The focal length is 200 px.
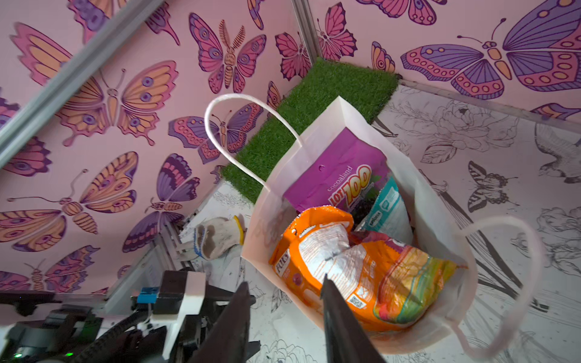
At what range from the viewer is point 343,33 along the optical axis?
584 mm

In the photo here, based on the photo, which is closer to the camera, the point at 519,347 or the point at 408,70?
the point at 519,347

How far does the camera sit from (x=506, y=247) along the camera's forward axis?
0.326 meters

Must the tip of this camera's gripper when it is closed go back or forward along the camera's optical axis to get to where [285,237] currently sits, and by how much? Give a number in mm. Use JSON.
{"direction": "forward", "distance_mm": 145}

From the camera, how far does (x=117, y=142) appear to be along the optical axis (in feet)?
1.550

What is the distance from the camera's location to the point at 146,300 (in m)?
0.215

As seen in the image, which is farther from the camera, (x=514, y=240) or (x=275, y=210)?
(x=514, y=240)

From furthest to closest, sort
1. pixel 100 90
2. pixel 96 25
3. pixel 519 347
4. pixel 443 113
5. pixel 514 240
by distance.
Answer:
1. pixel 443 113
2. pixel 100 90
3. pixel 96 25
4. pixel 514 240
5. pixel 519 347

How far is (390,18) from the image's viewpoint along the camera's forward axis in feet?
1.530

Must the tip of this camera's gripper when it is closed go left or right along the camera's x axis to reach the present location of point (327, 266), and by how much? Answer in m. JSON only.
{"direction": "right", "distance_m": 0.038}

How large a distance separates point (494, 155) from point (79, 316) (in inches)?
27.27

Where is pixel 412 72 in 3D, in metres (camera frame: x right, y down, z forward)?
(0.327, -0.253, 0.523)

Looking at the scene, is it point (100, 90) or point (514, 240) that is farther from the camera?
point (100, 90)

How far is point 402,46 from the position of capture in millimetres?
493

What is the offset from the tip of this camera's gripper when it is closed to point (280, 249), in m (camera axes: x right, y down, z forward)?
(-0.006, 0.027, 0.144)

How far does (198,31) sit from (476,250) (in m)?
0.688

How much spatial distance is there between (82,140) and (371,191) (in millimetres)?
572

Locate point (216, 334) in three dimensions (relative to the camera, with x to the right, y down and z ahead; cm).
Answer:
(-2.2, 4.7, 6.5)

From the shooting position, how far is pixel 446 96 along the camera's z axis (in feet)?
1.581

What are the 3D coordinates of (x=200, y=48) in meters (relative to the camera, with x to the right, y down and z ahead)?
(-0.204, -0.290, 0.493)

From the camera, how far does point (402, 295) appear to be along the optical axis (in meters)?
0.163

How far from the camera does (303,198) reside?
0.836ft

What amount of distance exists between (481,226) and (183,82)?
0.675 m

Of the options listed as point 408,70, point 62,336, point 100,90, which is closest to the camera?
point 62,336

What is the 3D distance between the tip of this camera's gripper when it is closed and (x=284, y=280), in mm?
133

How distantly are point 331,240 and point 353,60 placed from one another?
0.613 m
